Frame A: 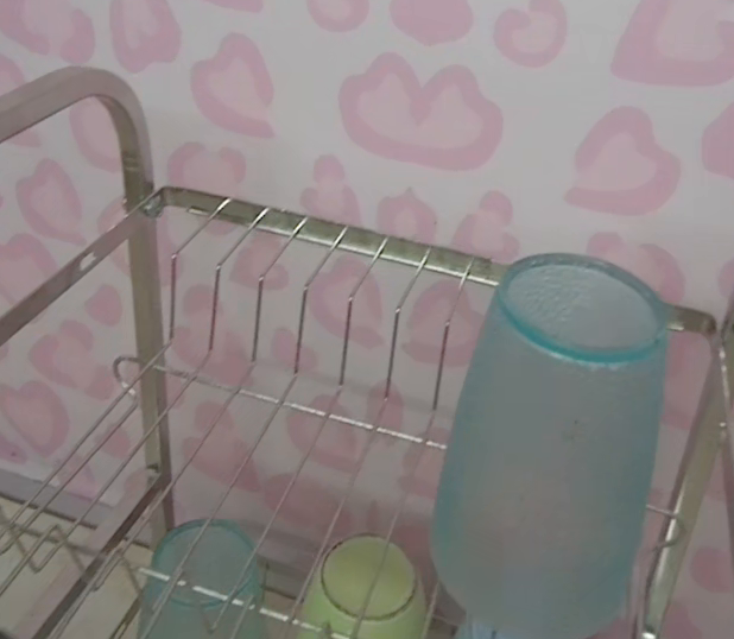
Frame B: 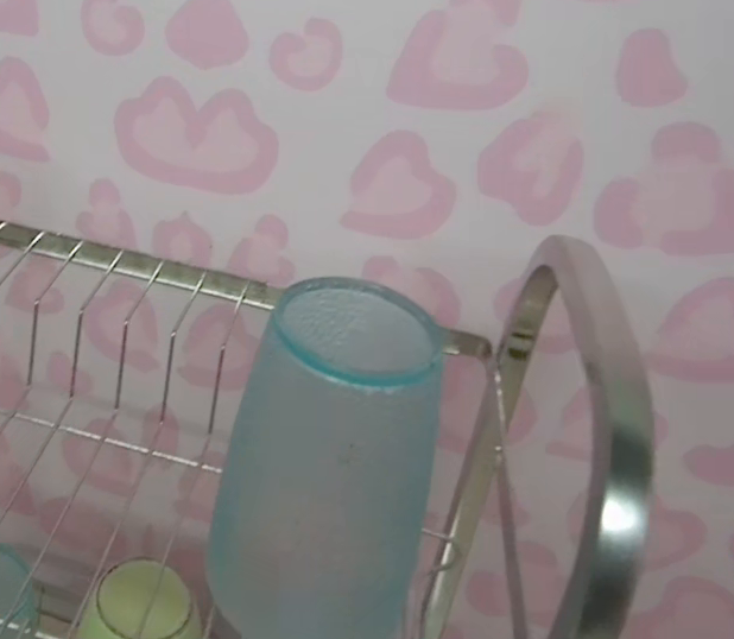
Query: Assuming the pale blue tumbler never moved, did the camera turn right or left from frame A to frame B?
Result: right
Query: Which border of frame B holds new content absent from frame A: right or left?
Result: right
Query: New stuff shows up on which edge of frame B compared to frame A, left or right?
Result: right
